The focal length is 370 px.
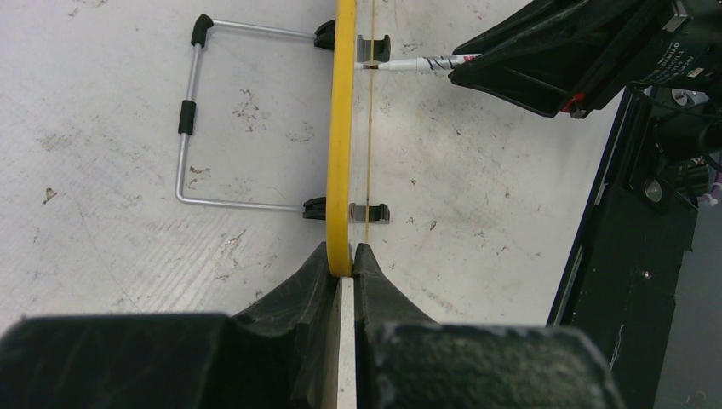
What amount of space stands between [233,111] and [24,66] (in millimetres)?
144

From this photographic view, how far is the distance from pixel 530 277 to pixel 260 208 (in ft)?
0.897

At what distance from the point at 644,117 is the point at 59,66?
24.34 inches

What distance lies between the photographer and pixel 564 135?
0.423m

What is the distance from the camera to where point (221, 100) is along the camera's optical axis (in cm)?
30.1

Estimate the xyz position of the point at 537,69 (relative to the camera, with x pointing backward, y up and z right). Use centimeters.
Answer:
(-24.9, 9.5, 12.2)

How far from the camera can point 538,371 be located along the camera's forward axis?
3.1cm

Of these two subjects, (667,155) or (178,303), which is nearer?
(178,303)

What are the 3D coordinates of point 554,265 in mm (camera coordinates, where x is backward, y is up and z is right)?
(-384, -59, 206)

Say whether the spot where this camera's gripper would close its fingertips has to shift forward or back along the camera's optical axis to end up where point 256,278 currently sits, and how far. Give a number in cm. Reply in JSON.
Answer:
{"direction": "forward", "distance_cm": 13.6}

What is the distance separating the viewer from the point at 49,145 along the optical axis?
25.6 cm

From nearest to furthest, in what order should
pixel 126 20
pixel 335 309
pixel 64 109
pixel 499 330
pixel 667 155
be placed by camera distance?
pixel 499 330, pixel 335 309, pixel 64 109, pixel 126 20, pixel 667 155

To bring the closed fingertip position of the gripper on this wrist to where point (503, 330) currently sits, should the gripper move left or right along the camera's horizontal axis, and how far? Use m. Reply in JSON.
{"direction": "right", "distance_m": 0.018}

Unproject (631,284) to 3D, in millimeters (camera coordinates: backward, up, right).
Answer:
(-411, -85, 308)

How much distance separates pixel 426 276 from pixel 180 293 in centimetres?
20.3

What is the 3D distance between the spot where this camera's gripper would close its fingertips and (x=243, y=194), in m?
0.171

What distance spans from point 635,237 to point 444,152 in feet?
0.863

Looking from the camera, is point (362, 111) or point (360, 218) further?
point (362, 111)

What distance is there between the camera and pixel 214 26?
0.311 m

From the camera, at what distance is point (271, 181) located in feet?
0.993

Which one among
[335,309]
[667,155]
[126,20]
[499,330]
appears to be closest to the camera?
[499,330]

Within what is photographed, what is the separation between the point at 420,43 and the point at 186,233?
0.289 meters

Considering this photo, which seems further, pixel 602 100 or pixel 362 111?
pixel 362 111

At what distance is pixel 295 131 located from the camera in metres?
0.317

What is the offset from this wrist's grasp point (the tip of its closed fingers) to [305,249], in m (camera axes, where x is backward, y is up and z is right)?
(-0.152, -0.016, -0.039)

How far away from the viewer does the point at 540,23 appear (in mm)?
232

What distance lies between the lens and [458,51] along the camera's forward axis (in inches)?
10.68
